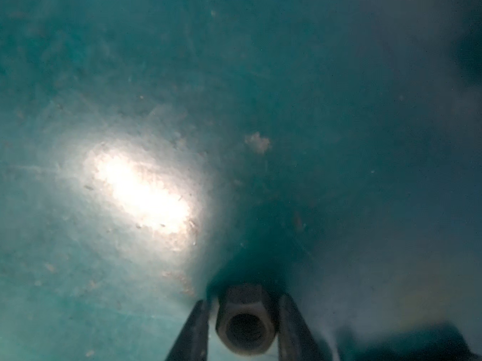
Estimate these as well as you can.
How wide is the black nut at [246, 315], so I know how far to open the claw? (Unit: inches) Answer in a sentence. The black nut at [246, 315] has a width of 0.8 in.
